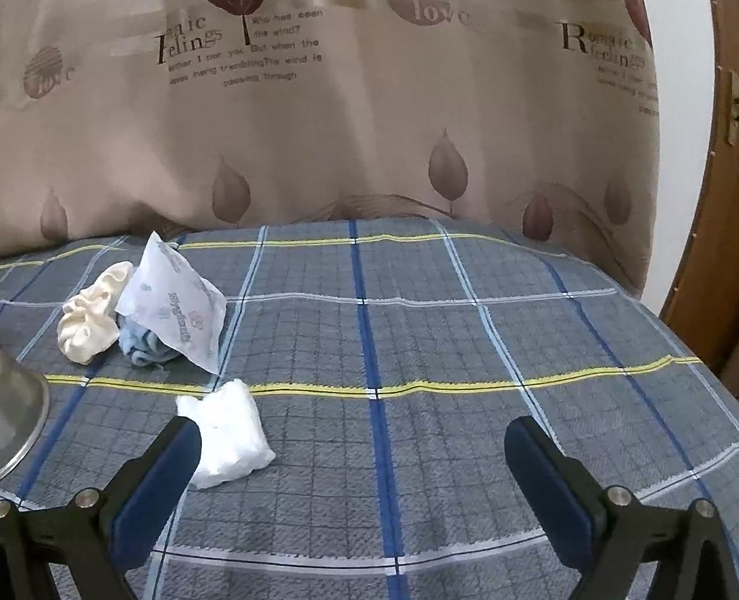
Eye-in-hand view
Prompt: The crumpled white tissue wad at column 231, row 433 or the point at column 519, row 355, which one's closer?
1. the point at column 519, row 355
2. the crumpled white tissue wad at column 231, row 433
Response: 2

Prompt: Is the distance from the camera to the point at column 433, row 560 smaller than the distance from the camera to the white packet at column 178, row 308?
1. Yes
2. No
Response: 1

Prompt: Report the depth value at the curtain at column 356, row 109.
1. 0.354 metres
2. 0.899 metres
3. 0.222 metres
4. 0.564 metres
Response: 1

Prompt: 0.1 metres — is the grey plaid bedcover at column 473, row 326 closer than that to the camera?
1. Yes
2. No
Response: 2

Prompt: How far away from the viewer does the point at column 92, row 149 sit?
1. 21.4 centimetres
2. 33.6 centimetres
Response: 2

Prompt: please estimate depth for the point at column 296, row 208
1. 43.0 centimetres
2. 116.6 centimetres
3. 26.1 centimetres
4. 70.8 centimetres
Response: 1

